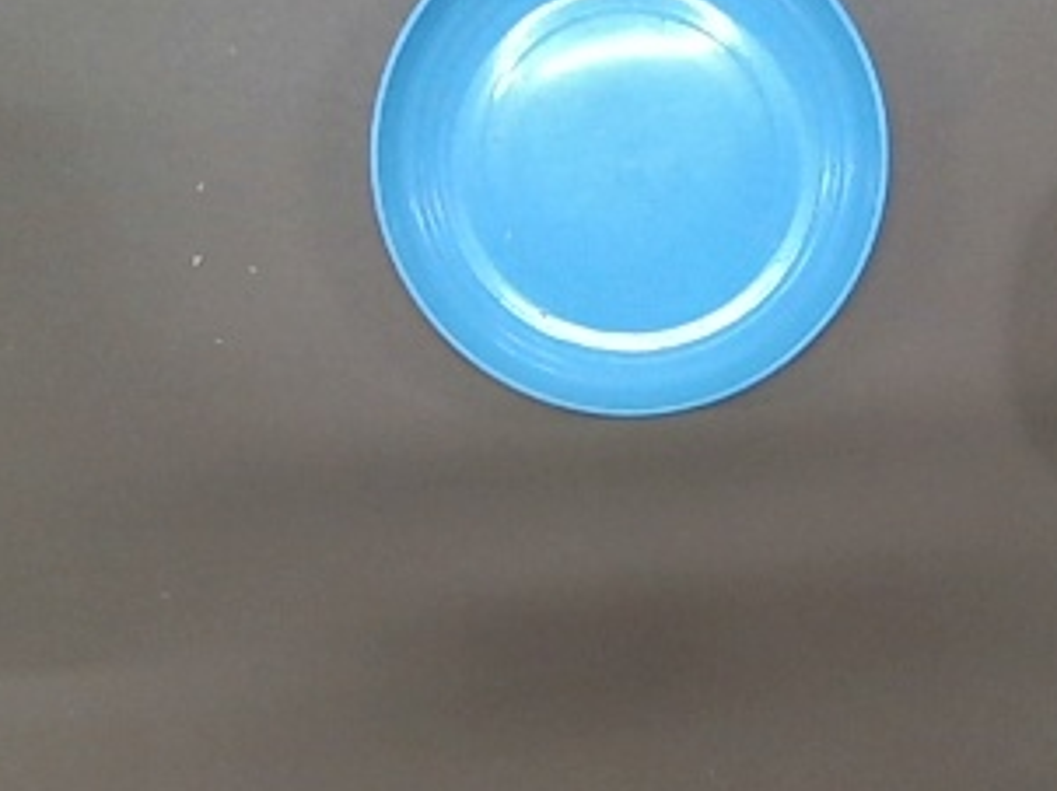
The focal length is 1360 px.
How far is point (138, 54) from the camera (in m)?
0.540
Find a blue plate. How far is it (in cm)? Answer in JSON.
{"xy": [631, 113], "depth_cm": 53.7}
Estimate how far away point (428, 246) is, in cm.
53.6
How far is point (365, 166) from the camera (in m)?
0.548
